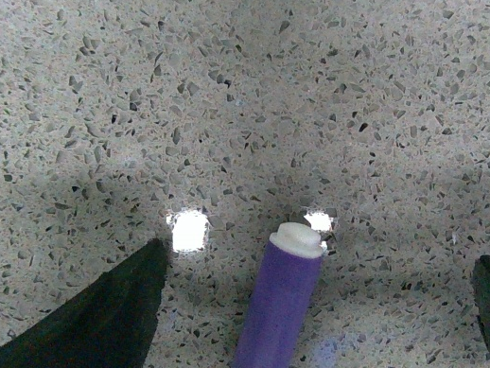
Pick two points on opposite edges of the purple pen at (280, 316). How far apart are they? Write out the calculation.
True size ≈ 1.5 cm
Opposite edges: (249, 307), (302, 323)
Size in pixels = sqrt((302 - 249)^2 + (323 - 307)^2) = 55 px
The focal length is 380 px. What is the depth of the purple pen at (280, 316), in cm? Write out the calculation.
Distance from the camera = focal length * true size / size in pixels = 380 * 1.5 / 55 = 10.4 cm
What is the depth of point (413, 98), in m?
0.108
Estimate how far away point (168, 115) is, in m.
0.099
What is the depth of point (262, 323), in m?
0.100
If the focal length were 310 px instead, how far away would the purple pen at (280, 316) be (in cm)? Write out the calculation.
Distance from the camera = focal length * true size / size in pixels = 310 * 1.5 / 55 = 8.5 cm
